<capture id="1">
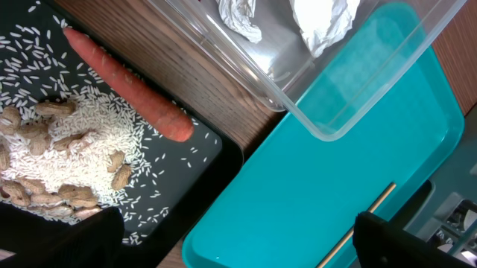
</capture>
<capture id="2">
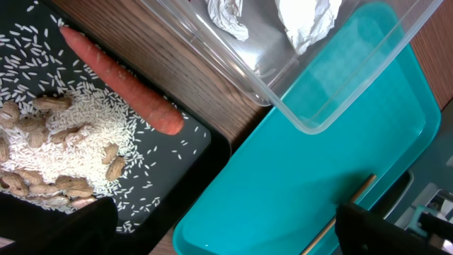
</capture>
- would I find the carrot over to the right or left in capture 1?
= left
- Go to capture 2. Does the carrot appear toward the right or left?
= left
